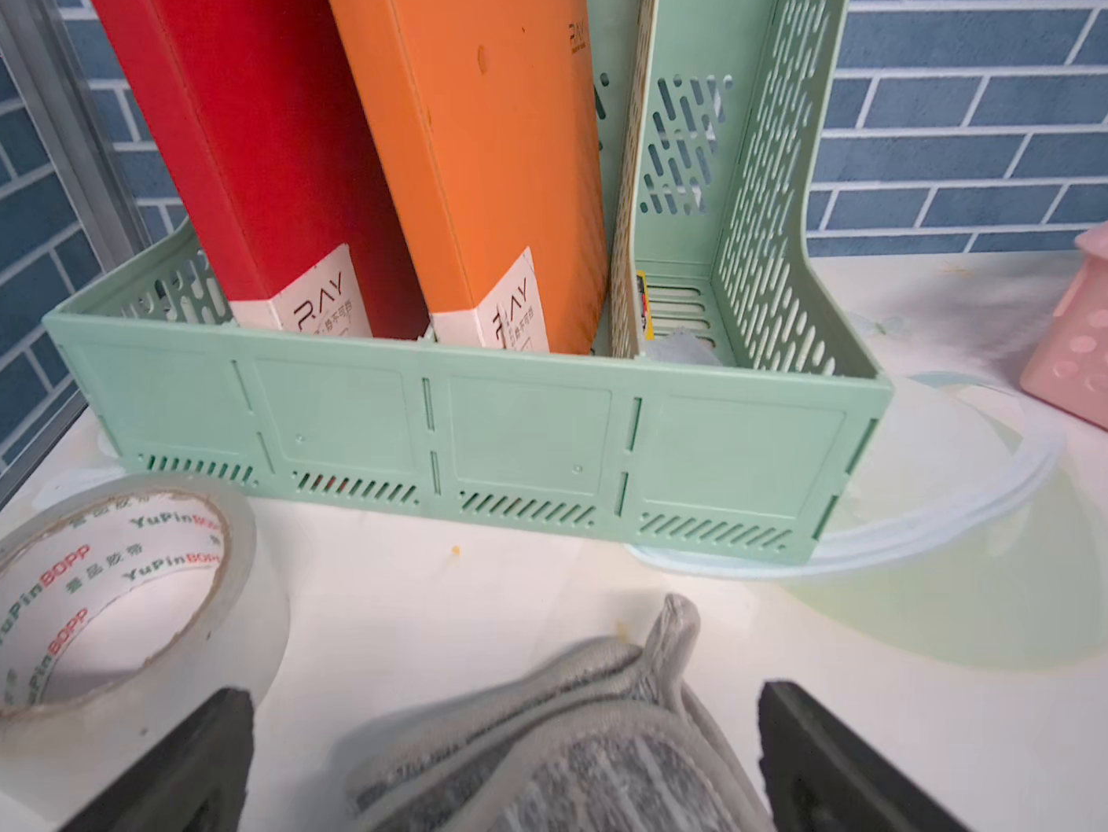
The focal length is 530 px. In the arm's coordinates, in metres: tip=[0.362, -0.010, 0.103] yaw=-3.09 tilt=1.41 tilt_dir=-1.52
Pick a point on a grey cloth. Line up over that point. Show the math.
Grey cloth: pixel (567, 755)
Going straight down, the gripper lands at: (508, 822)
Error right in the picture ≈ 0.018 m
Error up in the picture ≈ 0.016 m
Picture right, in the arm's axes = (cos(yaw), sin(yaw)) = (cos(-3.09), sin(-3.09)) = (-0.999, -0.052)
Picture up, in the arm's axes = (-sin(yaw), cos(yaw)) = (0.052, -0.999)
Move = error right * picture right + error up * picture up = 0.018 * (-0.999, -0.052) + 0.016 * (0.052, -0.999) = (-0.017, -0.017) m
Goal = tip + move = (0.362, -0.010) + (-0.017, -0.017) = (0.345, -0.027) m
Length of the move = sqrt((-0.017)^2 + (-0.017)^2) = 0.024 m
Lined up to begin with (within 0.02 m)? 0.024 >= 0.02, so no
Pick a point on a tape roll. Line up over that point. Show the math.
Tape roll: pixel (93, 606)
Going straight down, the gripper lands at: (508, 822)
Error right in the picture ≈ -0.159 m
Error up in the picture ≈ 0.067 m
Picture right, in the arm's axes = (cos(yaw), sin(yaw)) = (cos(-3.09), sin(-3.09)) = (-0.999, -0.052)
Picture up, in the arm's axes = (-sin(yaw), cos(yaw)) = (0.052, -0.999)
Move = error right * picture right + error up * picture up = -0.159 * (-0.999, -0.052) + 0.067 * (0.052, -0.999) = (0.162, -0.059) m
Goal = tip + move = (0.362, -0.010) + (0.162, -0.059) = (0.524, -0.069) m
Length of the move = sqrt(0.162^2 + (-0.059)^2) = 0.172 m
Lined up to begin with (within 0.02 m)? 0.172 >= 0.02, so no
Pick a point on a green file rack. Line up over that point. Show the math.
Green file rack: pixel (501, 427)
Going straight down, the gripper lands at: (508, 822)
Error right in the picture ≈ -0.003 m
Error up in the picture ≈ 0.108 m
Picture right, in the arm's axes = (cos(yaw), sin(yaw)) = (cos(-3.09), sin(-3.09)) = (-0.999, -0.052)
Picture up, in the arm's axes = (-sin(yaw), cos(yaw)) = (0.052, -0.999)
Move = error right * picture right + error up * picture up = -0.003 * (-0.999, -0.052) + 0.108 * (0.052, -0.999) = (0.009, -0.108) m
Goal = tip + move = (0.362, -0.010) + (0.009, -0.108) = (0.371, -0.118) m
Length of the move = sqrt(0.009^2 + (-0.108)^2) = 0.108 m
Lined up to begin with (within 0.02 m)? 0.108 >= 0.02, so no
